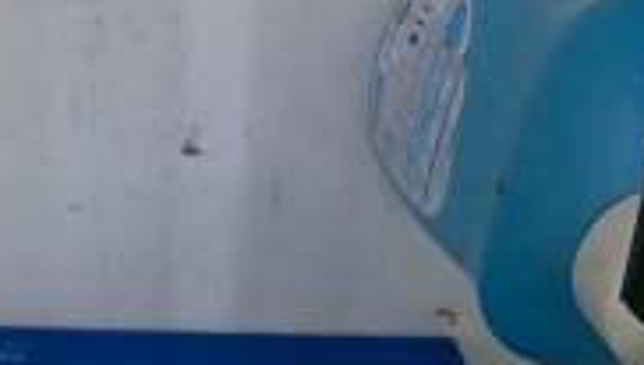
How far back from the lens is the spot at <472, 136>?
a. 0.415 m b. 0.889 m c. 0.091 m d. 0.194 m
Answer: d. 0.194 m
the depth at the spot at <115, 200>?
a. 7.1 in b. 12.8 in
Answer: b. 12.8 in
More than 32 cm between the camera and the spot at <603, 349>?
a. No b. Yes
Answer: a. No
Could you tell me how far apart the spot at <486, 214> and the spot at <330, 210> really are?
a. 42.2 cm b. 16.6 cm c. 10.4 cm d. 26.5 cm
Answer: b. 16.6 cm
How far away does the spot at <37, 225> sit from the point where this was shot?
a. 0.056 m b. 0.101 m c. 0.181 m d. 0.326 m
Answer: d. 0.326 m
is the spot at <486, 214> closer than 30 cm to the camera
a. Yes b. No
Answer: a. Yes
